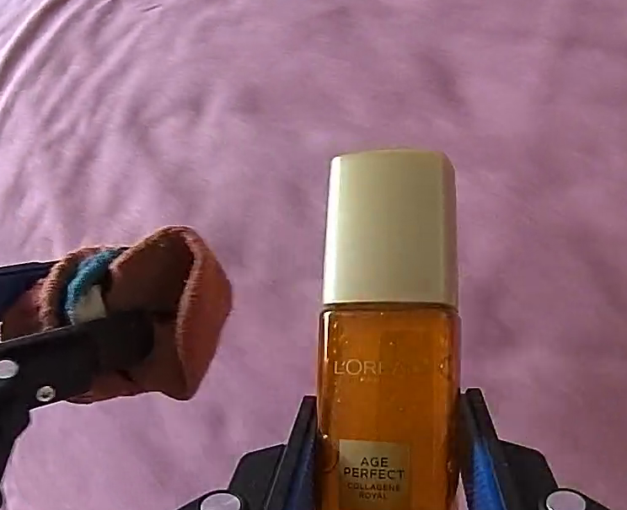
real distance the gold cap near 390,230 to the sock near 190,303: 6 centimeters.
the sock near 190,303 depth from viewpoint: 13 centimeters.
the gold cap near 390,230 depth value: 11 centimeters.
